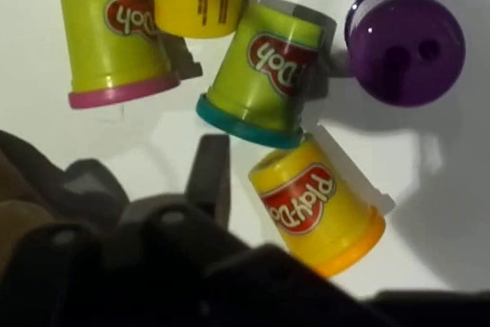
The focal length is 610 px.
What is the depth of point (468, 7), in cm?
29.2
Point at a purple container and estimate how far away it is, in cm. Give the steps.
Pixel: (402, 28)
Endpoints: (368, 93), (434, 0)
Size in pixels = sqrt((434 - 368)^2 + (93 - 0)^2) = 114 px
Real size ≈ 4.5 cm
Depth = focal length * real size / size in pixels = 610 * 4.5 / 114 = 24.1 cm
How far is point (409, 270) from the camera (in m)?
0.331
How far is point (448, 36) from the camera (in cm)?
24.1
